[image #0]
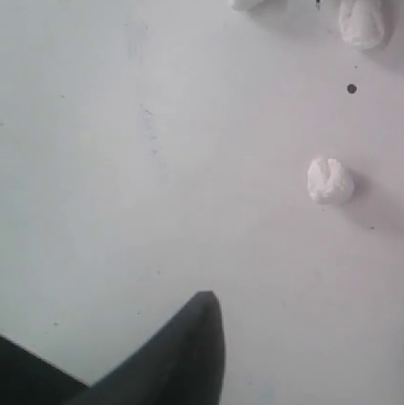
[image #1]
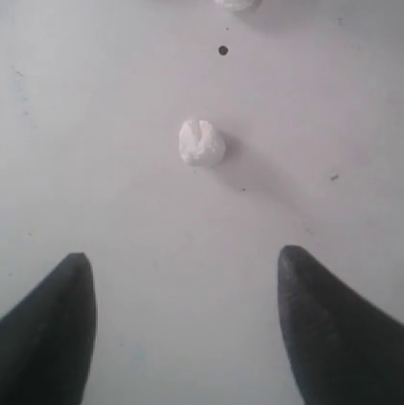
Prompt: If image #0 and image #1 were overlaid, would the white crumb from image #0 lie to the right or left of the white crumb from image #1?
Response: right

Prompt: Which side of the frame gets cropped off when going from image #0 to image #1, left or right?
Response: left

